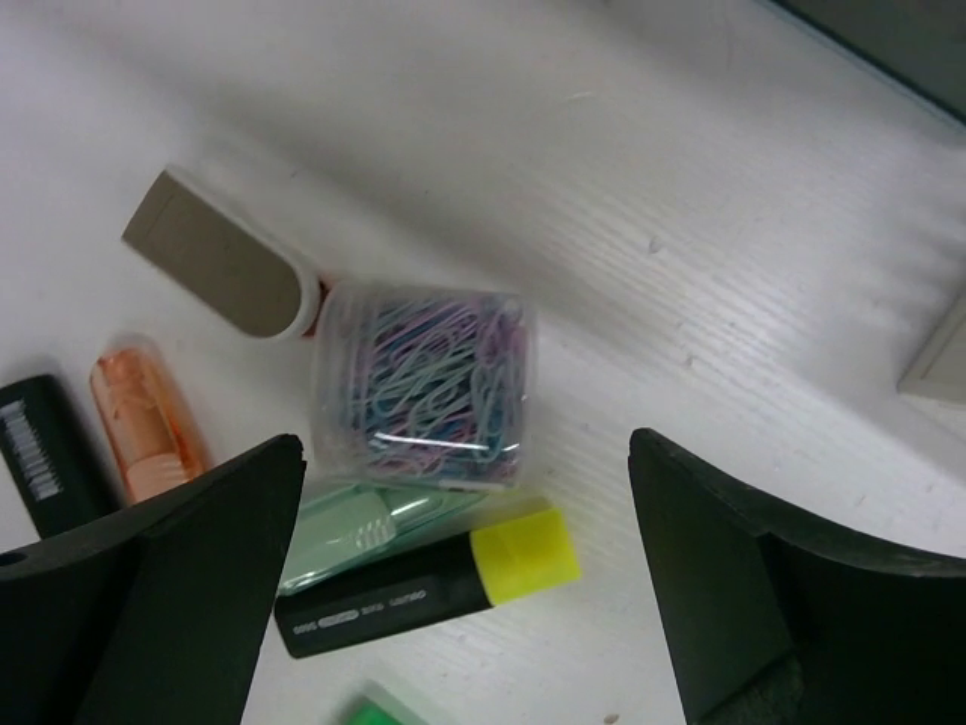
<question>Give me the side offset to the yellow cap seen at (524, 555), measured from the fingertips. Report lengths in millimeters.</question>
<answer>right: 18</answer>
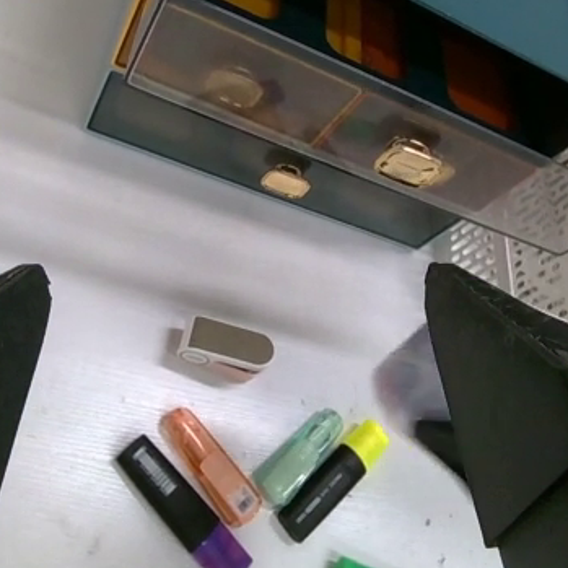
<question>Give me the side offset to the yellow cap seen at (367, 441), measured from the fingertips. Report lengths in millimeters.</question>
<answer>right: 87</answer>
